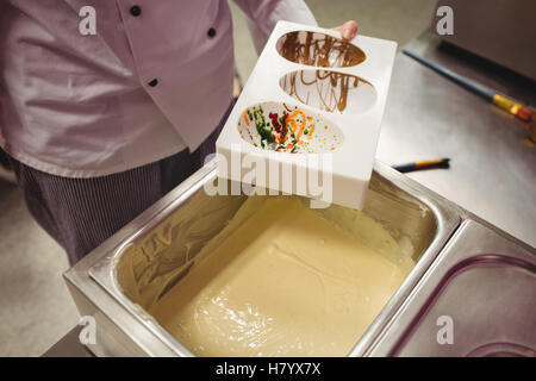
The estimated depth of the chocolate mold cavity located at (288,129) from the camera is 27.3 inches.
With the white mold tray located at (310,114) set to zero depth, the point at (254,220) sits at 5.9 inches.
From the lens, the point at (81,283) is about 25.1 inches away.
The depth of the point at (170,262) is 29.3 inches.
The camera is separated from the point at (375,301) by 29.5 inches.
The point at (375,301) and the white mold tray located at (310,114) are 9.6 inches apart.
